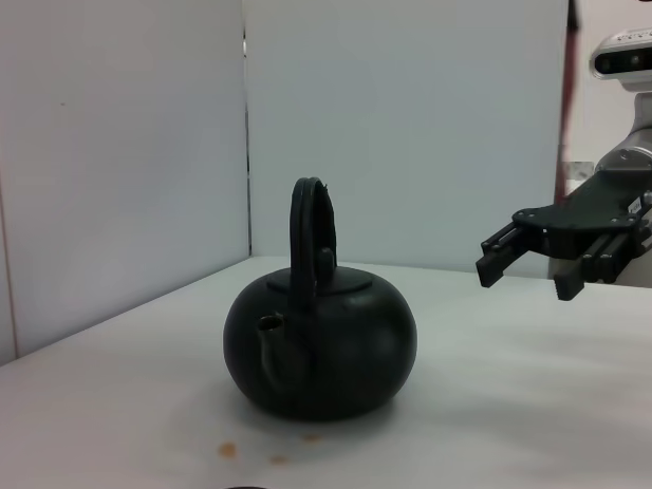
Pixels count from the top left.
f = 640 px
Camera-to-spot at (135, 52) range? Roughly is fine. Write numbers in words.
Twenty-six inches
Depth estimate for the teapot near (321, 346), please. Roughly is fine. Write numbers in words.
Fifteen inches
distance from camera to the spot at (77, 275)? Roughly is fine. Write numbers in words.
Twenty-four inches
am i right that the spot at (306, 302) is further from camera than the spot at (648, 354)
No
I want to know how far the spot at (528, 424) is from the teapot near (321, 346). Roughly is fine. Write numbers in words.
Six inches
distance from camera to the spot at (108, 112)? Roughly is fine. Write numbers in words.
Twenty-five inches
